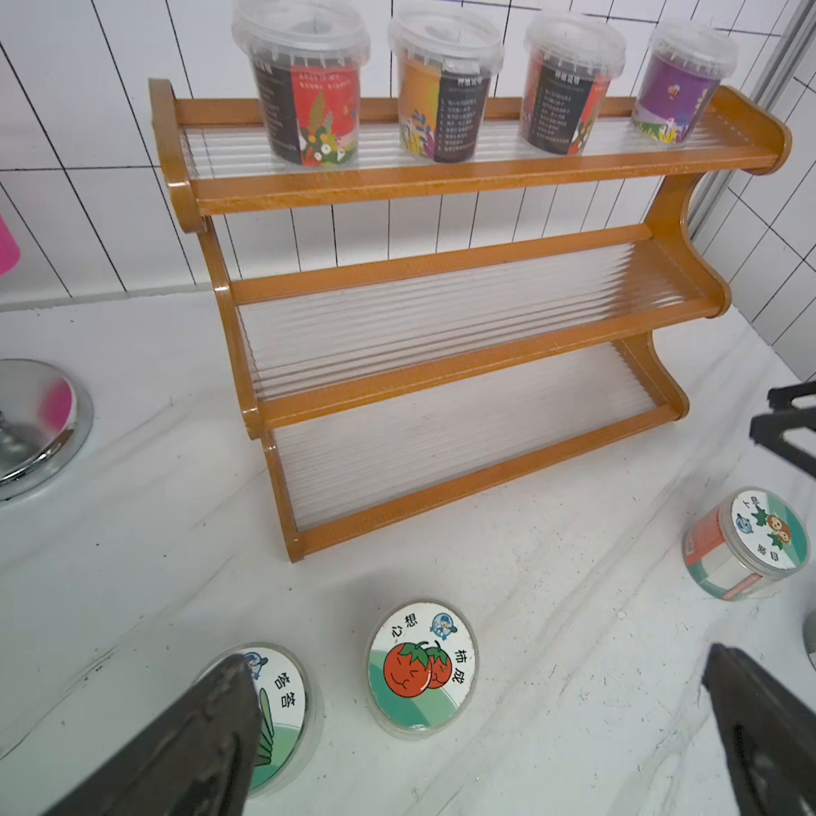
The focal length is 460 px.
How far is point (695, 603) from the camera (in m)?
0.470
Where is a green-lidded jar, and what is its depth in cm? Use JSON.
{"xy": [424, 644], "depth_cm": 32.5}
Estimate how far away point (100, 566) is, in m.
0.386
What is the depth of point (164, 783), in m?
0.070
